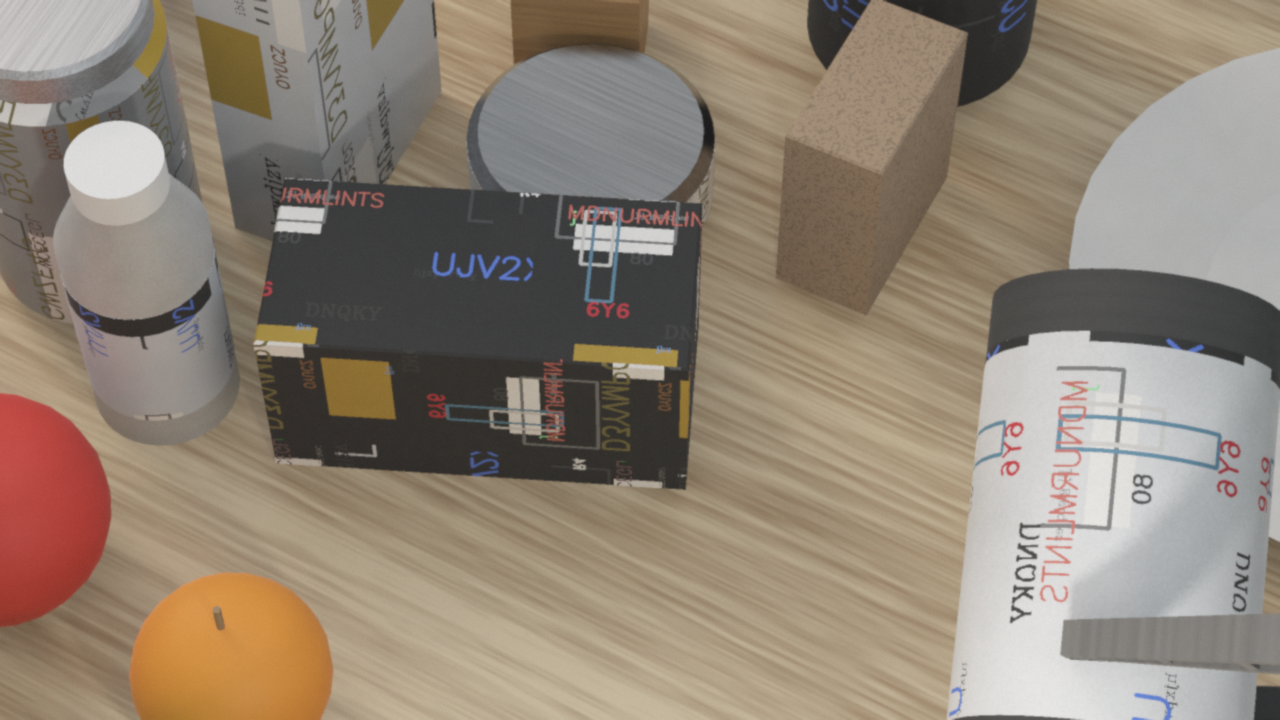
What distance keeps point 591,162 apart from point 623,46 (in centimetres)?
6.1

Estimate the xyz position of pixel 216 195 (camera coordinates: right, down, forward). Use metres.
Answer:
(-0.148, -0.058, 1.006)

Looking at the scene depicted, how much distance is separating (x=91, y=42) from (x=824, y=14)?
271 millimetres

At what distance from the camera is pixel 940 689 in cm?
89.4

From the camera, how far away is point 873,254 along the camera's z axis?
3.107 ft

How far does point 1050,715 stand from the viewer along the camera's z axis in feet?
2.068

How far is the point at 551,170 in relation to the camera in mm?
967

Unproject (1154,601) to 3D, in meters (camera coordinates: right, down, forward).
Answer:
(0.114, 0.053, 0.633)

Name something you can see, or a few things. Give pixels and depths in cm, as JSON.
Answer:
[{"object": "bottle", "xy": [144, 289], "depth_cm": 87.7}]

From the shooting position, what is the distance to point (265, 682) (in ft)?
2.753

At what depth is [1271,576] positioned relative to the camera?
0.918 m

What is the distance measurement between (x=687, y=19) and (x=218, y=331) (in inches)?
9.18

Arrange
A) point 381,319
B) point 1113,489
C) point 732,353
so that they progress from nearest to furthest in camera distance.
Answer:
point 1113,489, point 381,319, point 732,353

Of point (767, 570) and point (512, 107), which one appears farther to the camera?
point (512, 107)

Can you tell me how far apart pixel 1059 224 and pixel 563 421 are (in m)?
0.204

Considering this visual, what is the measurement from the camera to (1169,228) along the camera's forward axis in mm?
985

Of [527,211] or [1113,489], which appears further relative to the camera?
[527,211]

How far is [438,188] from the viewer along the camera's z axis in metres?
0.919
